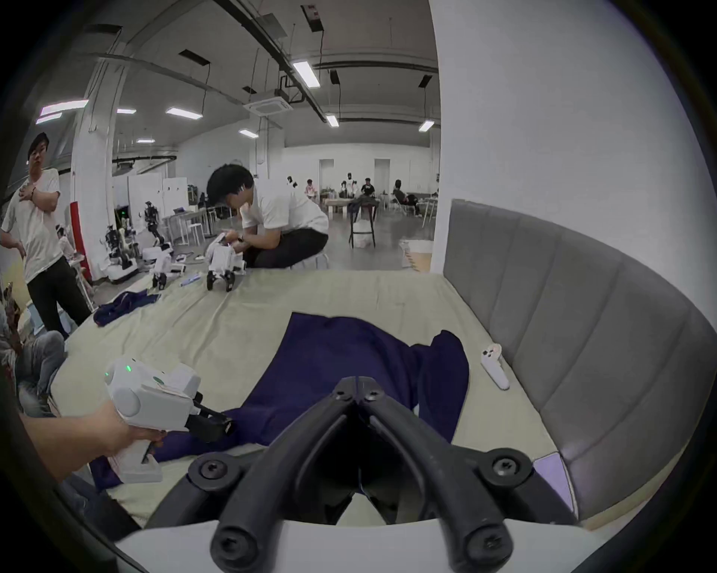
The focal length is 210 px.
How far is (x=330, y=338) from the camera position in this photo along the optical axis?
0.54 meters

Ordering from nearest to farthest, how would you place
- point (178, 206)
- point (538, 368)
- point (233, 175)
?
1. point (538, 368)
2. point (233, 175)
3. point (178, 206)

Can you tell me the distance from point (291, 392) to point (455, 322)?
1.752 feet

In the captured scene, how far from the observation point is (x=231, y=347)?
1.704ft

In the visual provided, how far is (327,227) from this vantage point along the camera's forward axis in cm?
130.0

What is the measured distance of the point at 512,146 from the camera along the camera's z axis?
471 millimetres

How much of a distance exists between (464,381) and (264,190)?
3.947 ft

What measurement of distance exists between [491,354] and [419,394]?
0.24m

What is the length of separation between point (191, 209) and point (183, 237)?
72.9cm

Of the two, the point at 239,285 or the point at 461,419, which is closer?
the point at 461,419

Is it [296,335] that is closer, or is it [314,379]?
[314,379]

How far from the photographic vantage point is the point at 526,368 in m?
0.38

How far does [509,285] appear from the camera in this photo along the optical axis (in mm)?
482

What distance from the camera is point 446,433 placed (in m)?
0.31

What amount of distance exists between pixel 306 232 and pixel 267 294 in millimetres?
526

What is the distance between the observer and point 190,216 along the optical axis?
373.6 cm

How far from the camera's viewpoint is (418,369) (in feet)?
1.42

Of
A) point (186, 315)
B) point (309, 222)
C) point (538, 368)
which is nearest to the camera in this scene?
point (538, 368)

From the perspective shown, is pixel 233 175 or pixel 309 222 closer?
pixel 233 175

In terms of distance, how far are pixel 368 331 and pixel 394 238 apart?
3.48 meters

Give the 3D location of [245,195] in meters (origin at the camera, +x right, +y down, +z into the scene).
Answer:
(-0.604, -0.490, 0.961)

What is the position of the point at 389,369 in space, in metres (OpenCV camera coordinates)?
(0.067, 0.179, 0.434)

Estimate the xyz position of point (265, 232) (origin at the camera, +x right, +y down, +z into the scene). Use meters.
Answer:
(-0.509, -0.298, 1.065)
